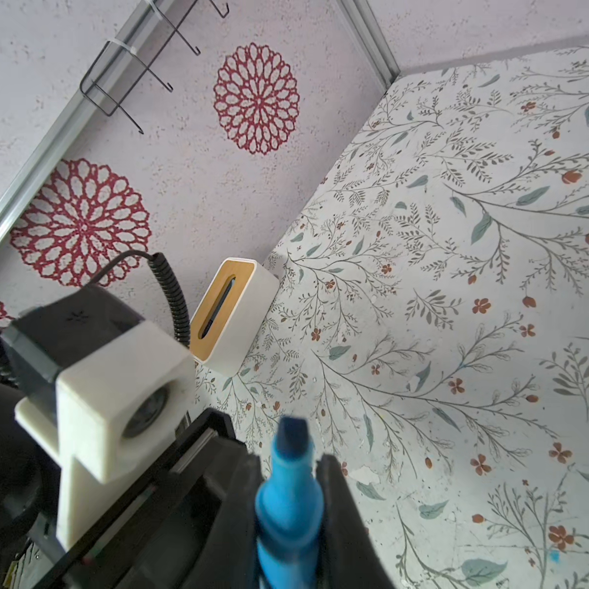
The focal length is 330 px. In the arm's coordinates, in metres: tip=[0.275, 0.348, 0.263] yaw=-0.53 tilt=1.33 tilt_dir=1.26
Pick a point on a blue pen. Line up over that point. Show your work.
Blue pen: pixel (289, 515)
Spot straight below the gripper: (286, 474)
Offset right in the image ≈ 0.019 m
Offset up in the image ≈ -0.016 m
Image right, in the arm's axes = (cos(yaw), sin(yaw)) = (cos(-0.53), sin(-0.53)) = (0.863, -0.506)
Image up, in the arm's axes = (-sin(yaw), cos(yaw)) = (0.506, 0.863)
Move = offset right × image right + offset up × image up = 0.019 × (0.863, -0.506) + (-0.016) × (0.506, 0.863) = (0.008, -0.023) m
Target = tip + move = (0.275, 0.348) + (0.008, -0.023) = (0.283, 0.325) m
Distance to move = √(0.008² + (-0.023)²) = 0.024 m
Already lined up (within 0.02 m)? 0.024 ≥ 0.02, so no
